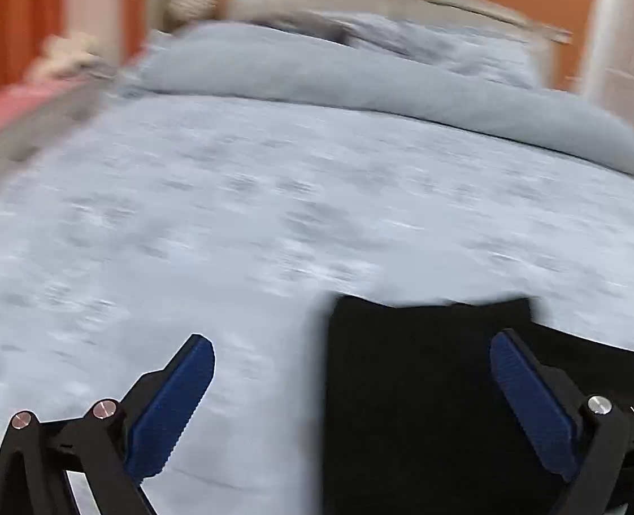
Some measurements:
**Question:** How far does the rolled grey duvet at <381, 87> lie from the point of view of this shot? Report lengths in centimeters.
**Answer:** about 83.9 cm

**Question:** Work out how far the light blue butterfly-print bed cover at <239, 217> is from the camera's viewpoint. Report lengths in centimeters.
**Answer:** about 45.4 cm

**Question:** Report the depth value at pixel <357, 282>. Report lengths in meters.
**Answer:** about 0.370 m

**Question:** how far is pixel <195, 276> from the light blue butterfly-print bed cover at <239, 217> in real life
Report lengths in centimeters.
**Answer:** about 12.1 cm

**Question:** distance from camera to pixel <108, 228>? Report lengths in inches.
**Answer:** about 16.3 in

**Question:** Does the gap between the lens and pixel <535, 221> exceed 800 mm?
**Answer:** no

